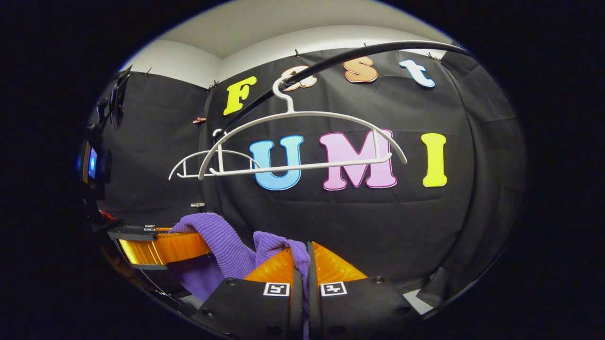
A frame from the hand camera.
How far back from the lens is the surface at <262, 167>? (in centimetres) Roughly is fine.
82

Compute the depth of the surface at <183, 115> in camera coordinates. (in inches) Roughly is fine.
33

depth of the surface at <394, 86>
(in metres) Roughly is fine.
0.58

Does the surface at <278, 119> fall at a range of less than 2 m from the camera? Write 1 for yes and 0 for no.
1

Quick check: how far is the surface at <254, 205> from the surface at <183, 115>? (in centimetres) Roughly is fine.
100

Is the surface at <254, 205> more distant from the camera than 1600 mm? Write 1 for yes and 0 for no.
0

